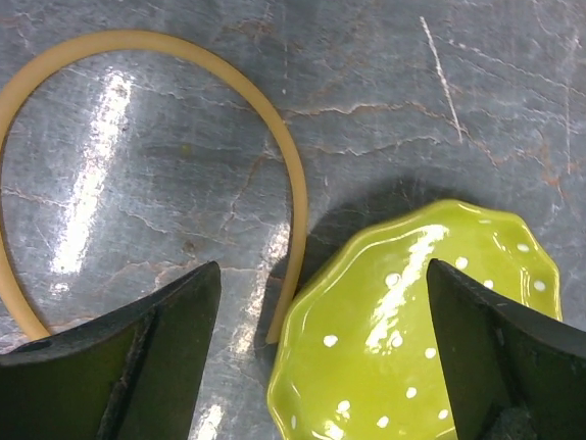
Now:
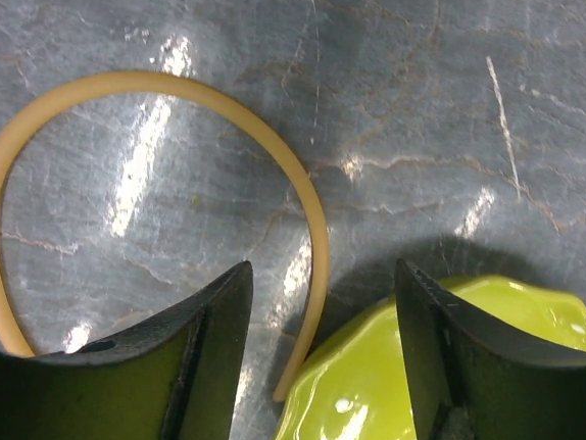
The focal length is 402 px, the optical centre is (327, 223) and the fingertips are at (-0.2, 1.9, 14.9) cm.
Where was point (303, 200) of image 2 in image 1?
[281, 146]
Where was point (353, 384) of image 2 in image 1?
[338, 319]
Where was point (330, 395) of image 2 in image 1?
[318, 332]
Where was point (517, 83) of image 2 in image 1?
[446, 38]
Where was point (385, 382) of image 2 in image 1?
[366, 314]
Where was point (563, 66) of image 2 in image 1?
[481, 24]
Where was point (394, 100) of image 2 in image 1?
[349, 54]
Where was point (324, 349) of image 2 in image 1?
[308, 289]
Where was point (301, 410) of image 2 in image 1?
[294, 347]
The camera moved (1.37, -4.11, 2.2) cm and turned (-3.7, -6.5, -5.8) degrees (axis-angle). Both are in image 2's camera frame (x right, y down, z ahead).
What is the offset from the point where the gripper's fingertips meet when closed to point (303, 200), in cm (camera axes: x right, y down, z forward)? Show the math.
Same point in image 1: (281, 146)
Lens distortion: small
Without the rotation = (281, 146) rotated by (3.7, 6.5, 5.8) degrees = (336, 117)
Parallax in y = 117 − 200 = -83 px
Pixels from centre = 117 − 223 = -106 px
Depth = (focal length × move down − pixels from centre × move ahead) ÷ parallax = (402 × (-4.11) − (-106) × 2.2) ÷ (-83) = (-1652.22 − (-233.2)) ÷ (-83) = -1419.02 ÷ (-83) = 17.1 cm
Right of the camera = (x − centre x) × depth ÷ focal length = (303 − 327) × 17.1 ÷ 402 = -1.0 cm
Down from the camera = (y − centre y) × depth ÷ focal length = (200 − 223) × 17.1 ÷ 402 = -1.0 cm
From the fingertips = (right, down, depth) − fingertips = (-1.0, -1.0, 17.1) − (-0.2, 1.9, 14.9) = (-0.8, -2.9, 2.2) cm
Would the fingertips close on that exact spot? no
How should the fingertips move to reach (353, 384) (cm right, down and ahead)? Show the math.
Same point in image 1: (338, 319)
Lens distortion: small
Without the rotation = (338, 319) rotated by (3.7, 6.5, 5.8) degrees = (375, 296)
Parallax in y = 296 − 384 = -88 px
Pixels from centre = 296 − 223 = 73 px
Depth = (focal length × move down − pixels from centre × move ahead) ÷ parallax = (402 × (-4.11) − 73 × 2.2) ÷ (-88) = (-1652.22 − 160.6) ÷ (-88) = -1812.82 ÷ (-88) = 20.6 cm
Right of the camera = (x − centre x) × depth ÷ focal length = (353 − 327) × 20.6 ÷ 402 = 1.3 cm
Down from the camera = (y − centre y) × depth ÷ focal length = (384 − 223) × 20.6 ÷ 402 = 8.3 cm
From the fingertips = (right, down, depth) − fingertips = (1.3, 8.3, 20.6) − (-0.2, 1.9, 14.9) = (1.5, 6.4, 5.7) cm
Would the fingertips close on that exact spot? no
